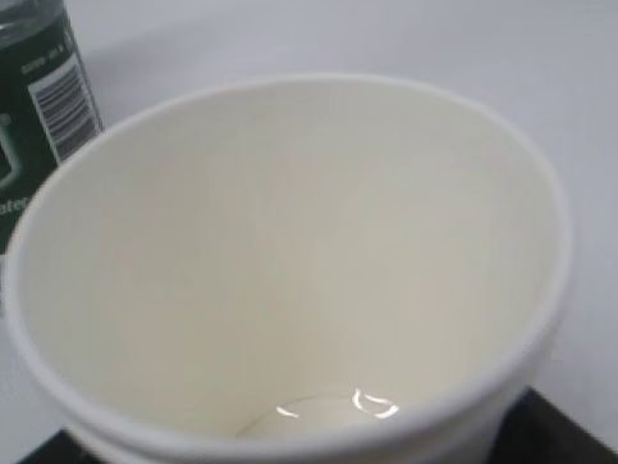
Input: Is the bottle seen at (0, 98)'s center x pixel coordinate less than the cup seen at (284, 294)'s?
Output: Yes.
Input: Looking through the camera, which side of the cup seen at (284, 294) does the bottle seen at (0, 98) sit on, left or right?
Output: Left.
